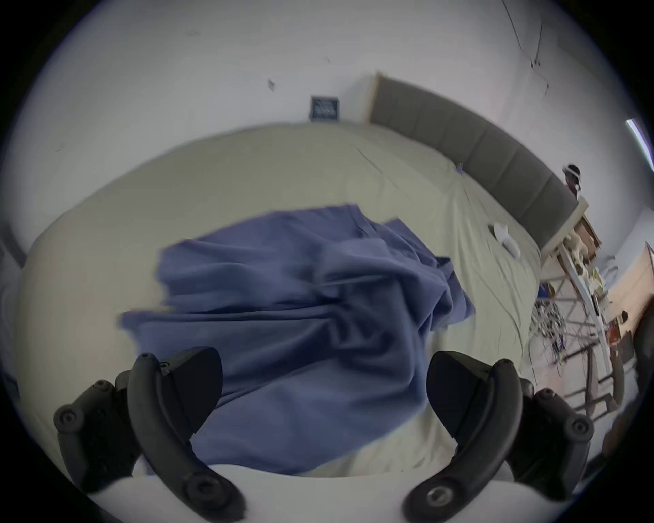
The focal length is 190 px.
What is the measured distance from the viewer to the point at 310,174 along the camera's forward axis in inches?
17.33

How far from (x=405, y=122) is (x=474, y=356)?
102.0 cm

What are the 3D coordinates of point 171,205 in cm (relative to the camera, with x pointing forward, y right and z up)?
(31.9, -34.1, 12.5)

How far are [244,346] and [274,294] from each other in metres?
0.070

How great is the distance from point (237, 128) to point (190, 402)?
3.157ft

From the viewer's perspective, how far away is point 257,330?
19.7 cm

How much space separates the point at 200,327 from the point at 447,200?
655 mm

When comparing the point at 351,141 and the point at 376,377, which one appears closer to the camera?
the point at 376,377

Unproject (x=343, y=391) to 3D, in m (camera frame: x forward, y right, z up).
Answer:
(0.172, 0.017, -0.135)

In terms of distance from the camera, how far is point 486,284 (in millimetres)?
338

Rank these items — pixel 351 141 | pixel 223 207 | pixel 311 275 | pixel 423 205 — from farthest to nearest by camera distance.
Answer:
1. pixel 351 141
2. pixel 423 205
3. pixel 223 207
4. pixel 311 275

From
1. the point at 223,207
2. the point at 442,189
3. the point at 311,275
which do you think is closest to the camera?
the point at 311,275

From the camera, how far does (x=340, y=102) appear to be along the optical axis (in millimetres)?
848

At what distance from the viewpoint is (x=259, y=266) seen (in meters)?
0.247

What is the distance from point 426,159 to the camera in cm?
65.4

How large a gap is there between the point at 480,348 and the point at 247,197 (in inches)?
20.69

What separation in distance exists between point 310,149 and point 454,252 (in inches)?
19.82

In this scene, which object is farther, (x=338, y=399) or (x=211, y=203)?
(x=211, y=203)

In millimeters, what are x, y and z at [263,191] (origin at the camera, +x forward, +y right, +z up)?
(377, -134, 149)

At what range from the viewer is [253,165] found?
439 millimetres

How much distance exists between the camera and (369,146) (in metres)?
0.631

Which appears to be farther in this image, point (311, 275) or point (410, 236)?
point (410, 236)

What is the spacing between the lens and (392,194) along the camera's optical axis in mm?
449
